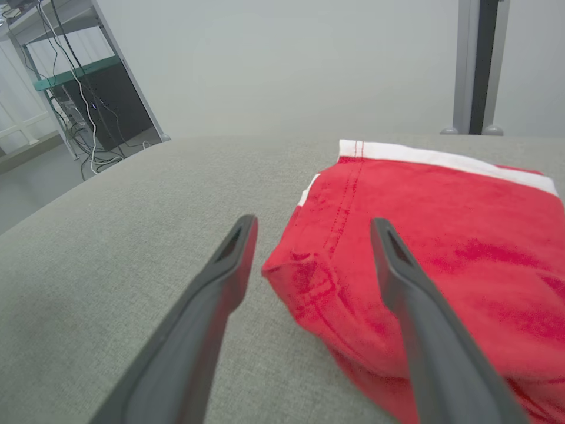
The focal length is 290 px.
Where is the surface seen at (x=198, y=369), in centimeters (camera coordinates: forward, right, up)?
(6.4, -1.9, -3.5)

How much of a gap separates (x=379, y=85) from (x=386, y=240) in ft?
2.22

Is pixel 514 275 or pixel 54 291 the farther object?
pixel 54 291

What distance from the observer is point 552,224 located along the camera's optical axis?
0.446ft

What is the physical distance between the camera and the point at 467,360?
54mm

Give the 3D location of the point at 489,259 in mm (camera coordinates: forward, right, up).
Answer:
(124, 97, -22)

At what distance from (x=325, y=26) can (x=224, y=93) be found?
1.207ft

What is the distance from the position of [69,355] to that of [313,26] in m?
0.73

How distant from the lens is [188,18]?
0.83 meters

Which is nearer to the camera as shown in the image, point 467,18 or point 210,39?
point 467,18

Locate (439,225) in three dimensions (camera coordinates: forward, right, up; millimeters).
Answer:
(145, 83, -7)

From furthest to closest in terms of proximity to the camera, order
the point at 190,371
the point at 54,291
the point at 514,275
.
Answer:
1. the point at 54,291
2. the point at 514,275
3. the point at 190,371

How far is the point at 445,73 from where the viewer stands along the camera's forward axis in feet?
1.92

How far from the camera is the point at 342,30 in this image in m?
0.65

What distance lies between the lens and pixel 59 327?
0.24m

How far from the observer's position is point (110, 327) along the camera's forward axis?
222 millimetres

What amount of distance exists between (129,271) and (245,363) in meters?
0.16

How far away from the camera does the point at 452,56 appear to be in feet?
1.84

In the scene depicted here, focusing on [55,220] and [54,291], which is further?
[55,220]

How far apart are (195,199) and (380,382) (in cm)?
29.2

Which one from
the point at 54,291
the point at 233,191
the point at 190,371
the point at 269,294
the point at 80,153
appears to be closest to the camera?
the point at 190,371

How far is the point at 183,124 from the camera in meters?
1.08

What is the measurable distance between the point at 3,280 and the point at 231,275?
0.37 m
